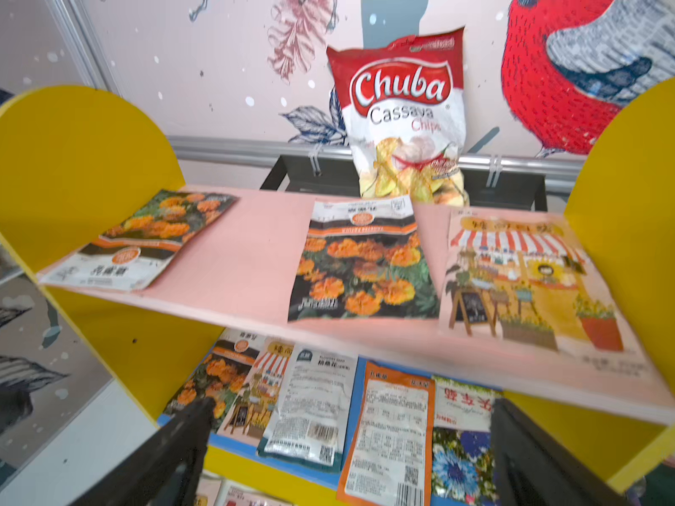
For point (156, 344) and point (479, 477), whose distance to the camera is larger? -> My answer is point (156, 344).
For this image, determine the depth of point (201, 448). Roughly is fine. -> 8 centimetres.
Depth to point (124, 292), please. Roughly is fine. -> Roughly 24 centimetres from the viewpoint.
Measure the straight-line distance from point (406, 69) to point (124, 292). Roughly is fine. -> About 38 centimetres apart.
Which would the camera see as farther away: point (87, 188) or point (555, 419)? -> Point (87, 188), by depth.
Please report the distance between the lens and point (406, 69). Roughly is fine. -> I'd estimate 36 centimetres.
Kindly provide the distance between point (555, 419) and point (479, 477). Roughly is fine. -> Somewhere around 14 centimetres.
